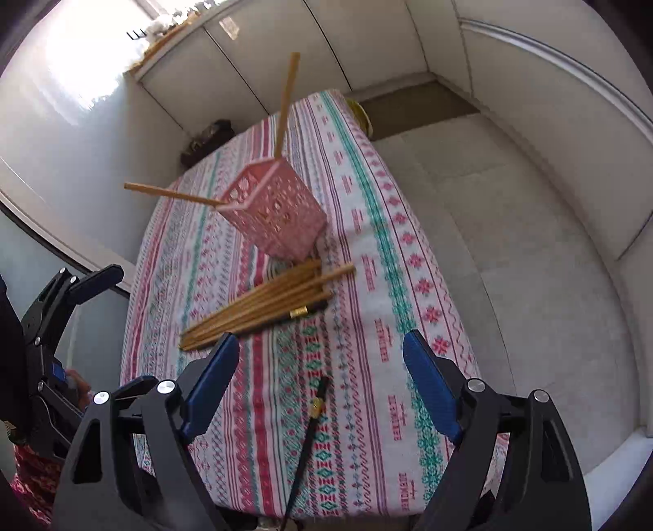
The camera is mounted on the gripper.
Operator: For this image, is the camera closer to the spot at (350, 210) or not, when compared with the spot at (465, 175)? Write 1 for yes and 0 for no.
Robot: 1
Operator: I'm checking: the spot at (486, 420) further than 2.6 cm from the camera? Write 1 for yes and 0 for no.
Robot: 1
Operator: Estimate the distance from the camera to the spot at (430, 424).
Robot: 15.9 cm
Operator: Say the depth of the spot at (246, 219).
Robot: 23.4 cm
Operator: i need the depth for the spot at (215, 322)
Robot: 31.0 cm
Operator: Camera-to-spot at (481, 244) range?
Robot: 51.4 cm
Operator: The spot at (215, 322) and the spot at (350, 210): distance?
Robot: 22.6 cm
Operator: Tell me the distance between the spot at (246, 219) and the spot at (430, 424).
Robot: 24.5 cm
